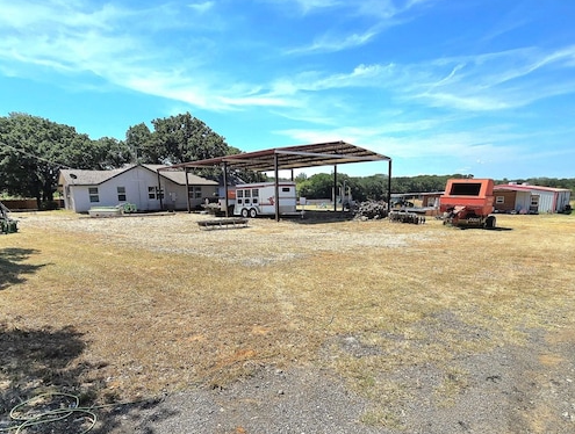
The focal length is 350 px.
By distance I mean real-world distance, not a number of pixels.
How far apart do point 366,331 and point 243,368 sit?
1.94 m

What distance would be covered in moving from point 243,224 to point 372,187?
181 feet

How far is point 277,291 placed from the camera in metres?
7.00

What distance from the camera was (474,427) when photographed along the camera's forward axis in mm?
2980

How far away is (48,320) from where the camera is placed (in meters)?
5.35

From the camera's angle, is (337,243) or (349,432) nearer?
(349,432)

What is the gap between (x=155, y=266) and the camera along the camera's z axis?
363 inches

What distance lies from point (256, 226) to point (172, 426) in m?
16.9

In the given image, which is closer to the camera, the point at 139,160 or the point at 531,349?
the point at 531,349

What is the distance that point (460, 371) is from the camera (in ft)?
12.9

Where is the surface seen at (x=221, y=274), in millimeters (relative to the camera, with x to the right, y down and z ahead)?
(-1583, 1383, 8383)

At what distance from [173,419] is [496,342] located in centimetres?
414

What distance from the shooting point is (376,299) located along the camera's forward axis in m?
6.46

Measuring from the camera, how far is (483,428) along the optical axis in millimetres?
2960

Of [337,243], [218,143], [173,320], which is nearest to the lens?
[173,320]

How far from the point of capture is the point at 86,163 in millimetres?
40792

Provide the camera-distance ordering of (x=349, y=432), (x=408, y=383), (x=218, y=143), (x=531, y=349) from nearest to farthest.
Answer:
(x=349, y=432) → (x=408, y=383) → (x=531, y=349) → (x=218, y=143)

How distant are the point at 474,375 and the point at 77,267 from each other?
29.7 ft

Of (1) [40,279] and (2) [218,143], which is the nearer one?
(1) [40,279]

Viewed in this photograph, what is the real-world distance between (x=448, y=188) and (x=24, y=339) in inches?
810

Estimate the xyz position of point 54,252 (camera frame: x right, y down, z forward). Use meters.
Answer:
(-7.37, 1.13, 11.08)

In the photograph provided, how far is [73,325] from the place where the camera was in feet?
17.1

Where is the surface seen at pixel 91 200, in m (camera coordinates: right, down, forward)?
(-17.63, -1.49, 31.59)
